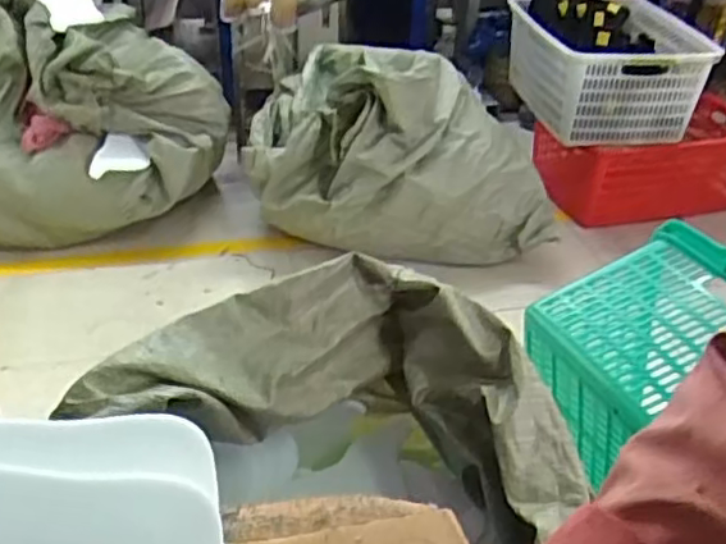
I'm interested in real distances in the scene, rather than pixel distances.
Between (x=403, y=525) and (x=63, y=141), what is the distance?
1.689m

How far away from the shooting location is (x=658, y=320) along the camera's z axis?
0.952 m

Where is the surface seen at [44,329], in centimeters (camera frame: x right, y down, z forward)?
(-72.5, 13.4, 175.0)

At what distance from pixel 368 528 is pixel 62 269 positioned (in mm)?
1568

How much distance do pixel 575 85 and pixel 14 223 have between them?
1.376 meters

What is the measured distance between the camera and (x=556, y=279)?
1936 millimetres

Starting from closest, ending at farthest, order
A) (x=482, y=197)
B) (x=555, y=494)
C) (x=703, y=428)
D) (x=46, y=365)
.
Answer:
(x=703, y=428) < (x=555, y=494) < (x=46, y=365) < (x=482, y=197)

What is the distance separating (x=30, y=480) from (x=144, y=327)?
1.422m

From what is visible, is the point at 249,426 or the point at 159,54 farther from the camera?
the point at 159,54

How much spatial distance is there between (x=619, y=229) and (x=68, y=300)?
1379 millimetres

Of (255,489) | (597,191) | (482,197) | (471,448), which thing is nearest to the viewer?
(471,448)

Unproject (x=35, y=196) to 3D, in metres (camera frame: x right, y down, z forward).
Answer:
(-0.797, -0.178, 1.909)

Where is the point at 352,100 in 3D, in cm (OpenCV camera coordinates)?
(-2.5, -37.4, 179.6)

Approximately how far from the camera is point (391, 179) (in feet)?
5.848

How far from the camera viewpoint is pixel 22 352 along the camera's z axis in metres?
1.699

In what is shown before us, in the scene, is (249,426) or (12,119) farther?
(12,119)

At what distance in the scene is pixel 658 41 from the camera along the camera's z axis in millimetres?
2194

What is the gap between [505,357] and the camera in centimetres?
82.2

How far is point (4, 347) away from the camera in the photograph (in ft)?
5.499

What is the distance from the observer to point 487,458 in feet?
2.641

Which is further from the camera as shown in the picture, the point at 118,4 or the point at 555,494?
the point at 118,4

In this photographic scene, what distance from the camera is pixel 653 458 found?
1.236 ft

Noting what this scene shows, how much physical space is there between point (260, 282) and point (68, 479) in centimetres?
148.8
